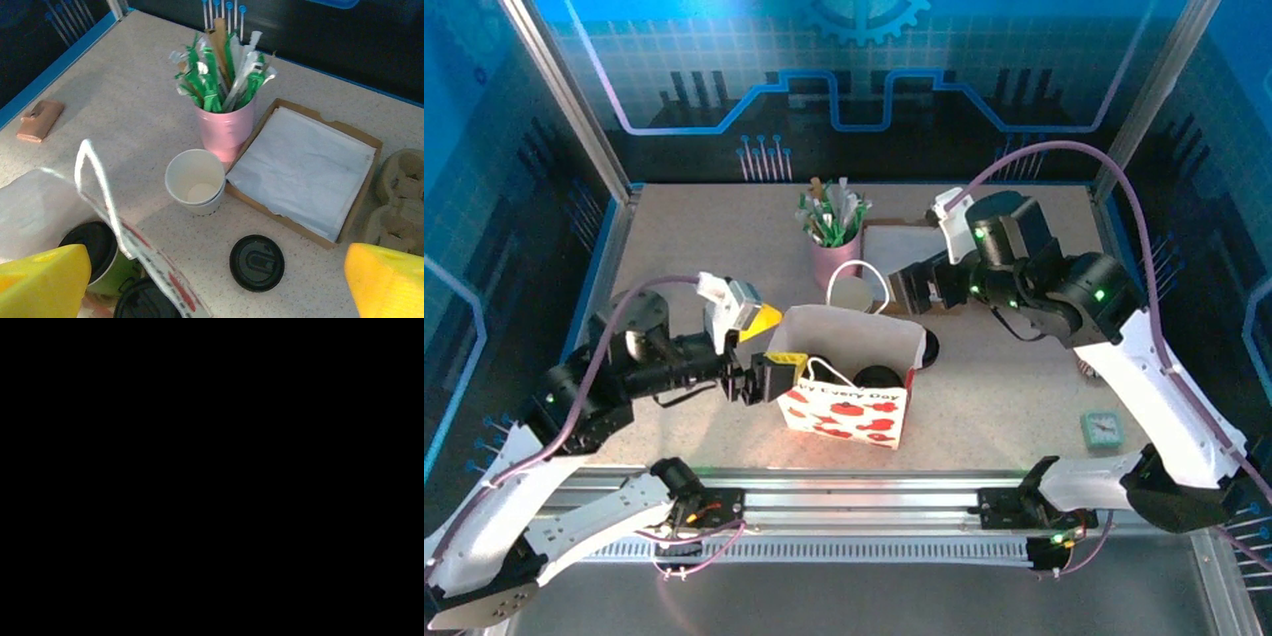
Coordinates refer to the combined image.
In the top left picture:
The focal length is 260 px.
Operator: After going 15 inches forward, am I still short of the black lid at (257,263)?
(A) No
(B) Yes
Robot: A
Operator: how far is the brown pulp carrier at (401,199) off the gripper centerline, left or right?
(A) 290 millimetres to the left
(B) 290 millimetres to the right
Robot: B
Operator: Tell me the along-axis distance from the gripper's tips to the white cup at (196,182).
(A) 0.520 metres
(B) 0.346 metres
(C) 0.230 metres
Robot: B
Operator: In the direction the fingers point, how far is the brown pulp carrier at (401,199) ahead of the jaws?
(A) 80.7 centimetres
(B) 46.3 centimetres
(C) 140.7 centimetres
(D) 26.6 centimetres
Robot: D
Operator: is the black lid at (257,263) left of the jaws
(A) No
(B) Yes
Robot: A
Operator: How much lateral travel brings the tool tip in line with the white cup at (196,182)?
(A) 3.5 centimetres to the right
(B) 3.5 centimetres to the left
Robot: B
